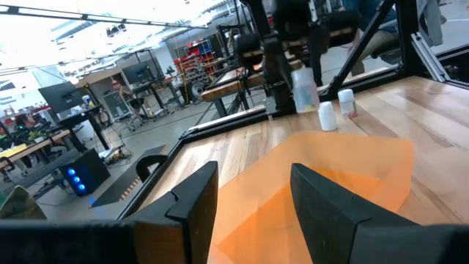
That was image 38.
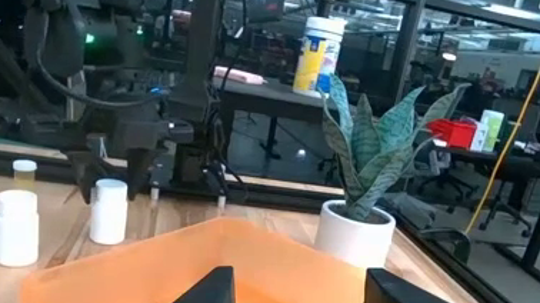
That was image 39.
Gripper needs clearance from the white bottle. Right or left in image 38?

left

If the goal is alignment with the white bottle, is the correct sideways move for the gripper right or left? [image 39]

left

